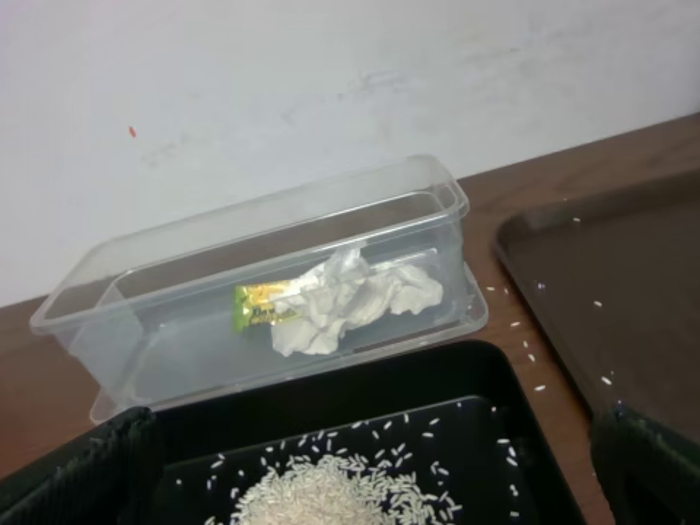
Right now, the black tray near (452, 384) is two hundred twenty-two millimetres from the gripper tips.
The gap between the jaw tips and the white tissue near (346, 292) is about two hundred sixty millimetres.
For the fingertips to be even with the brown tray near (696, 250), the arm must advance two hundred seventy-six millimetres.
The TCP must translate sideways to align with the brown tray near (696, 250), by two hundred sixty-one millimetres to the right.
